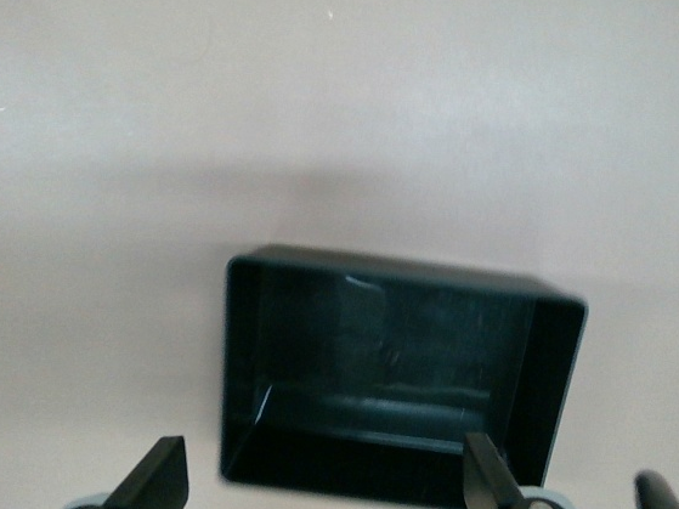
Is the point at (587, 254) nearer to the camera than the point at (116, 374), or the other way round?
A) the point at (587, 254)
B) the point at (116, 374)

A)

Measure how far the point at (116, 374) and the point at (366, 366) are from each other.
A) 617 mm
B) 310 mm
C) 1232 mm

B)

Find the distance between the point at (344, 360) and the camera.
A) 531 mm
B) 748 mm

A)

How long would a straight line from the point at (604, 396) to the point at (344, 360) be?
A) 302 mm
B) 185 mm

A)

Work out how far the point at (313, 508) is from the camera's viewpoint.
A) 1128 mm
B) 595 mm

B)

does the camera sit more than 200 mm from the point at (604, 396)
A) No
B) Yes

B)

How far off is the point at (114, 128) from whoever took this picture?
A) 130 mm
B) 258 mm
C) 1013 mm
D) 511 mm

D)

